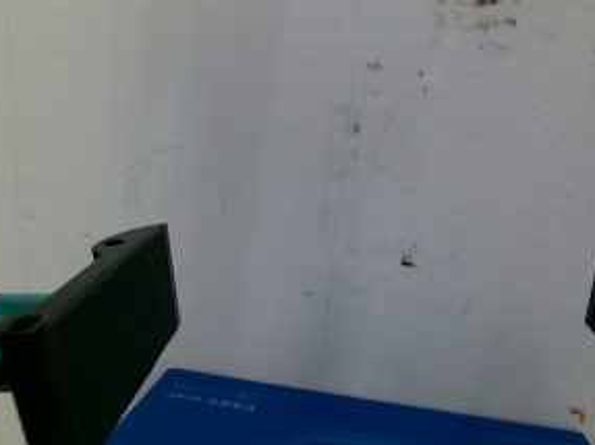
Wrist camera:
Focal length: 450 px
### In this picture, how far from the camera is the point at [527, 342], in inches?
~9.3 in.

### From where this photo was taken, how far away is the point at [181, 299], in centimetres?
~26.2 cm.

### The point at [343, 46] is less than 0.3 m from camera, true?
Yes.

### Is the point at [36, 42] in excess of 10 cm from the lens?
Yes.

